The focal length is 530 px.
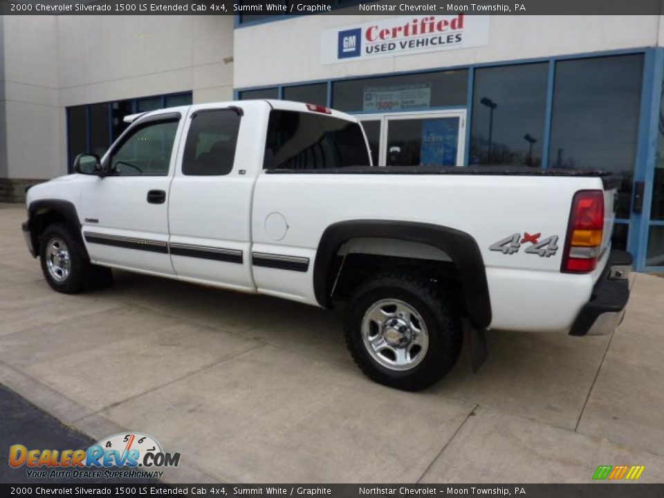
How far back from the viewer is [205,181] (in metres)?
4.25

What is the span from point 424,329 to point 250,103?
7.51 feet

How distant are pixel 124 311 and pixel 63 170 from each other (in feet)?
49.3

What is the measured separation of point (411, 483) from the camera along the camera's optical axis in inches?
100.0

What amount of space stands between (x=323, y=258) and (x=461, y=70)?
6.12 meters

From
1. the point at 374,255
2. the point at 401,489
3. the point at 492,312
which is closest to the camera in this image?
the point at 401,489

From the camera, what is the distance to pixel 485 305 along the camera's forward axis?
123 inches

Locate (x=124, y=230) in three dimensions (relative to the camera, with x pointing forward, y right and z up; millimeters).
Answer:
(4906, -1929, 171)

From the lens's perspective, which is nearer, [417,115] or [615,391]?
[615,391]

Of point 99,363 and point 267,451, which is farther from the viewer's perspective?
point 99,363

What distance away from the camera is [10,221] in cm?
1291

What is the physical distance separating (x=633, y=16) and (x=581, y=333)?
613cm

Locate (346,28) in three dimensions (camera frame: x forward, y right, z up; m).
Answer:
(9.52, 0.26, 3.99)

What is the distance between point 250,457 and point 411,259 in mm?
1655

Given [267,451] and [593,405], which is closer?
[267,451]

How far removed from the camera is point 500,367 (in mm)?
4012

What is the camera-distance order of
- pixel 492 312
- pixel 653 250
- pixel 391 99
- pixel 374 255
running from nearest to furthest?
pixel 492 312
pixel 374 255
pixel 653 250
pixel 391 99

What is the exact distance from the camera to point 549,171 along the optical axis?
9.73 feet

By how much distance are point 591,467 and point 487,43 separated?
7034 mm

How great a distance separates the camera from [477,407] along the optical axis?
336 centimetres

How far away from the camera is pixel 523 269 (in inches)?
117

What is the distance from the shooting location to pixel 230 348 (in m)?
4.27

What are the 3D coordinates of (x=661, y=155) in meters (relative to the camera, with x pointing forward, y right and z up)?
(7.38, 4.61, 1.31)
